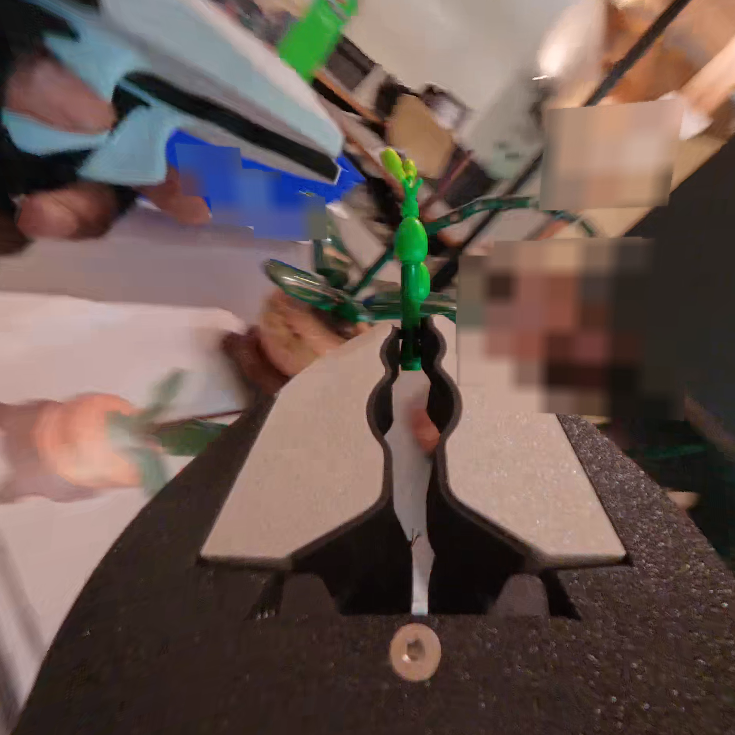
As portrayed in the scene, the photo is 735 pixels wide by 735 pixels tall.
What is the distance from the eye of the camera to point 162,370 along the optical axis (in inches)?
10.46

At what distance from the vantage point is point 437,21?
4.466 m

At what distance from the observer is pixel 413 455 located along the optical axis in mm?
377

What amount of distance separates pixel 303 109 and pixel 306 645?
0.380ft

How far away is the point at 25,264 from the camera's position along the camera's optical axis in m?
0.260

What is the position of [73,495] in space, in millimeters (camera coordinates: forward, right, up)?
(191, -117, -52)

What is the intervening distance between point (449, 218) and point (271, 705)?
0.810 ft

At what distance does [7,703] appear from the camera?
14.3cm

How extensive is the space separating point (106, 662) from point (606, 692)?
0.059 m

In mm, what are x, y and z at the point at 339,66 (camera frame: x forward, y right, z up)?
(2863, -153, 2034)

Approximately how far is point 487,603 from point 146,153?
278 millimetres

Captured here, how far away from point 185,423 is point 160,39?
0.191 meters

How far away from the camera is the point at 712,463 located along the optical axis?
0.272 metres

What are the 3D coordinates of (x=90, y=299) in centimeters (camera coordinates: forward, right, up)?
(27.1, -15.7, 4.1)

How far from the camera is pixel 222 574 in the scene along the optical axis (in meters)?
0.065

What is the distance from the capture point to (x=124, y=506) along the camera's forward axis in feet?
0.656

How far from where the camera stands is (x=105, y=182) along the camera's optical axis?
13.4cm

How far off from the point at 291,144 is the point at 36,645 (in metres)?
0.182
